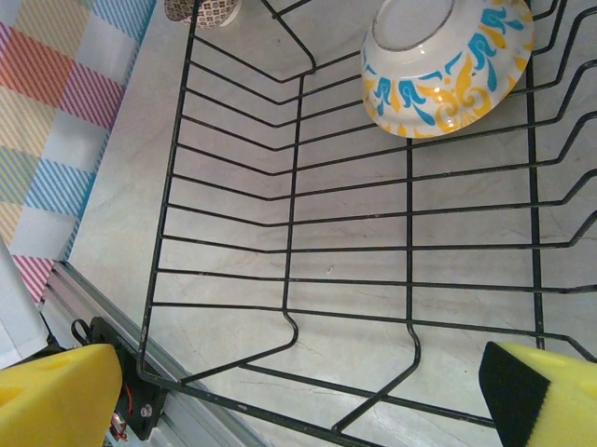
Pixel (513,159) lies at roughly 25.2cm from the camera.
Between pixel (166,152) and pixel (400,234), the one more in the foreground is pixel (400,234).
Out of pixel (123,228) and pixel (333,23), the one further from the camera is pixel (123,228).
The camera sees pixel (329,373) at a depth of 30.1cm.
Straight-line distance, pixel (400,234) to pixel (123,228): 42.9cm.
